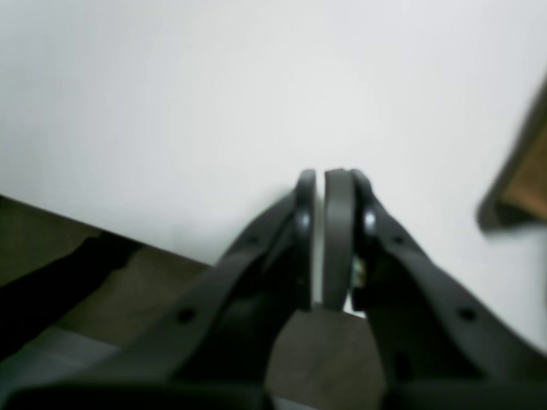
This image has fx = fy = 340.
Find the depth of the spot at 120,212.
1) 174 mm 2) 346 mm
1
Tell me if the white desk seen at 174,89 is nearer to the camera than 90 mm.
1) Yes 2) No
2
The spot at 246,174 is how far from the camera?
1) 154 mm 2) 74 mm 3) 319 mm
1
What's the straight distance from the white desk seen at 174,89 over to the spot at 211,167?
1) 34 mm 2) 5 mm 3) 10 mm 4) 18 mm
1
Estimate the distance from the camera to the spot at 211,167.
1) 85 mm 2) 155 mm
2
